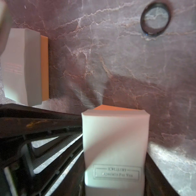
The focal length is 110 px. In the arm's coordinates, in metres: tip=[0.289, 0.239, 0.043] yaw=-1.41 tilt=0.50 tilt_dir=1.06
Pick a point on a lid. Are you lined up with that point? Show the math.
Lid: pixel (115, 135)
Spot straight below the gripper: (113, 158)
Error right in the picture ≈ 0.006 m
Error up in the picture ≈ 0.026 m
Picture right, in the arm's axes = (cos(yaw), sin(yaw)) = (cos(-1.41), sin(-1.41)) = (0.160, -0.987)
Picture up, in the arm's axes = (-sin(yaw), cos(yaw)) = (0.987, 0.160)
Move = error right × picture right + error up × picture up = 0.006 × (0.160, -0.987) + 0.026 × (0.987, 0.160) = (0.027, -0.002) m
Goal = tip + move = (0.289, 0.239) + (0.027, -0.002) = (0.316, 0.237) m
Distance to move = √(0.027² + (-0.002)²) = 0.027 m
Lined up (within 0.02 m)? 0.027 ≥ 0.02, so no
